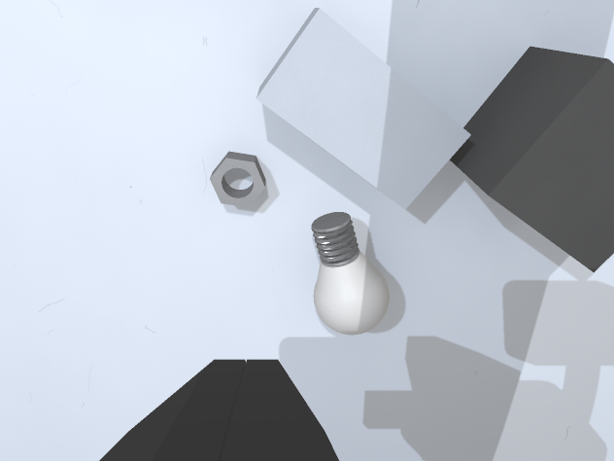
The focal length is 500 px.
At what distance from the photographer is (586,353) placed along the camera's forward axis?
0.26m

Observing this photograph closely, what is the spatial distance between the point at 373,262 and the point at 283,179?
0.186 ft

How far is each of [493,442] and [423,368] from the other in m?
0.07

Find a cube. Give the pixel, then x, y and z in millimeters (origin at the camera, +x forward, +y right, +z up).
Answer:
(551, 150), at (157, 76, 25)

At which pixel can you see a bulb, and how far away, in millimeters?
(346,278), 201 millimeters

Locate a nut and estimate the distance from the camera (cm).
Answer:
(234, 194), 20.6 cm

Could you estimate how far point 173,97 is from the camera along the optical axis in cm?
19.5

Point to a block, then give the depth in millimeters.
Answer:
[360,110], 173 millimeters

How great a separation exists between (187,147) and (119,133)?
0.03m

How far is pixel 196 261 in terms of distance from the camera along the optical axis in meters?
0.23

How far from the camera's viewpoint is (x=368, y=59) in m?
0.17

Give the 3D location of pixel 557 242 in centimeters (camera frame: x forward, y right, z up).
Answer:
(17.1, 8.5, -0.4)

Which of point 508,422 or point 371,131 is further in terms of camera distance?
point 508,422

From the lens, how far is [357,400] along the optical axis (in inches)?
10.29

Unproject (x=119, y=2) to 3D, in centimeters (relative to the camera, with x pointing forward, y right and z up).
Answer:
(18.1, -6.8, 8.2)

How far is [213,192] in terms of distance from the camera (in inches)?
8.34

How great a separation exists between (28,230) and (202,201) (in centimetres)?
7.6

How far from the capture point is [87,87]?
192 mm

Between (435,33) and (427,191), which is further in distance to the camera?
(427,191)

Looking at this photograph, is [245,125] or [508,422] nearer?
[245,125]

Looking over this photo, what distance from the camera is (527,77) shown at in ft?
0.60
